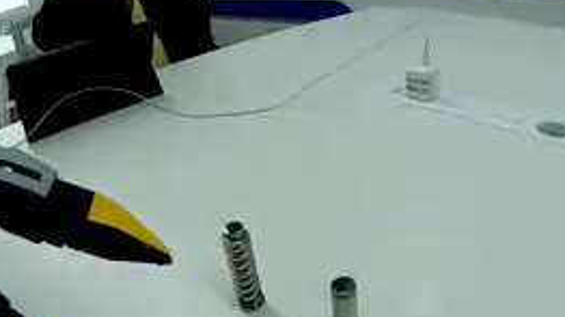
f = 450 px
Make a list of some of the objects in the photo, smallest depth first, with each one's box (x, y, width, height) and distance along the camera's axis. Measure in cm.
- metal spring: [222, 222, 43, 91], 24.0 cm
- white power adapter: [405, 39, 35, 62], 52.0 cm

